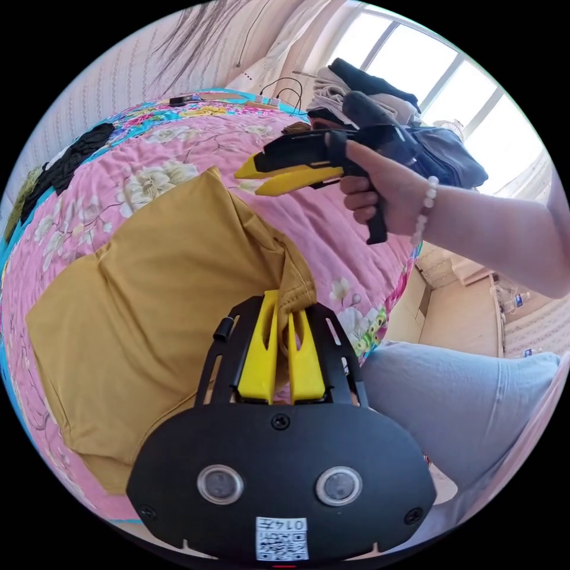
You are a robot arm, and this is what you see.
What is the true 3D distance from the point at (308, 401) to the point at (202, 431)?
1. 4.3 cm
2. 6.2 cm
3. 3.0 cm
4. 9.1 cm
1. 4.3 cm
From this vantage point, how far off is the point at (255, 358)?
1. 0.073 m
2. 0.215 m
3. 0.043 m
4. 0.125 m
1. 0.073 m
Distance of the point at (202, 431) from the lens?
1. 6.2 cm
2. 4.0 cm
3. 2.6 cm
2. 4.0 cm
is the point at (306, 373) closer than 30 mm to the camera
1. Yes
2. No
2. No
